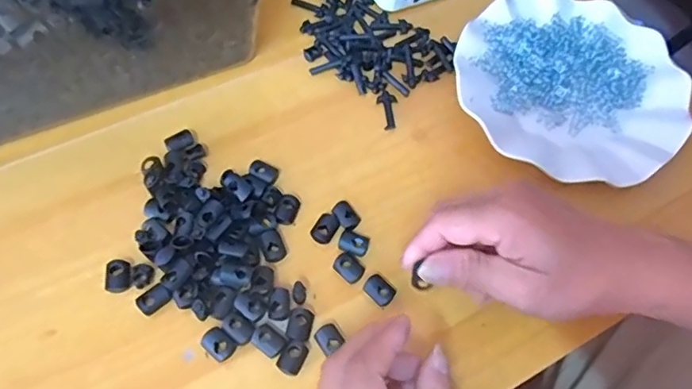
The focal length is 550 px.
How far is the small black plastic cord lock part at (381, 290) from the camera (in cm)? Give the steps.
Endpoints: (368, 278), (391, 301)
True span ≈ 2.2 cm
Span in pixels = √((391 - 368)² + (301 - 278)²) = 33 px
Distance from the camera = focal length · true span / span in pixels = 550 · 2.2 / 33 = 36.7 cm
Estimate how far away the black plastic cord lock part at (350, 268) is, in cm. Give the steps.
Endpoints: (338, 256), (360, 278)
True span ≈ 2.1 cm
Span in pixels = √((360 - 338)² + (278 - 256)²) = 31 px
Distance from the camera = focal length · true span / span in pixels = 550 · 2.1 / 31 = 37.3 cm
